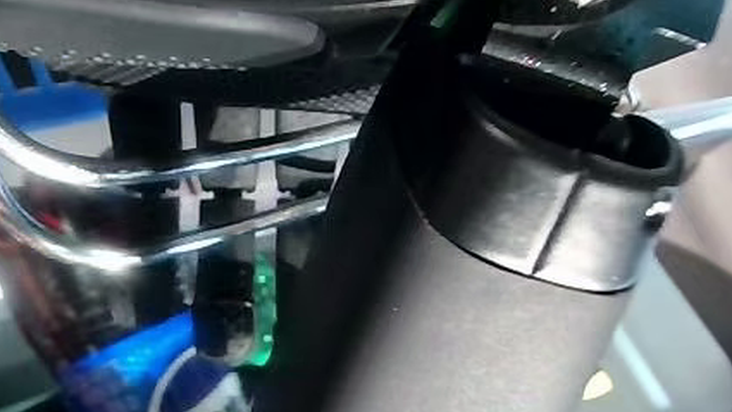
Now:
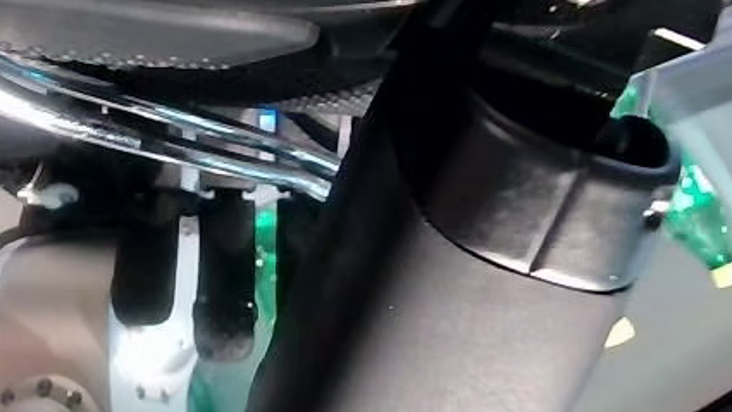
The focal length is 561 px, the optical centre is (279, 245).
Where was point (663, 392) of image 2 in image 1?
out of view
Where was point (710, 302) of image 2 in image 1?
out of view
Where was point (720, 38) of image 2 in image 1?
hidden
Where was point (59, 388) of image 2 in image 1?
out of view
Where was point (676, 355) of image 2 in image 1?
out of view
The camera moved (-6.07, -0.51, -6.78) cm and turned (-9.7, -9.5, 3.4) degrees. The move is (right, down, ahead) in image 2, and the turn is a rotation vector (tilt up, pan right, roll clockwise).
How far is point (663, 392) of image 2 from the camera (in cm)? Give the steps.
Match in image 1: out of view, so can't triangulate
Depth ≈ 70.2 cm
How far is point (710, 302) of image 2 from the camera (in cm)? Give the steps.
Match in image 1: out of view, so can't triangulate
Depth ≈ 74.3 cm
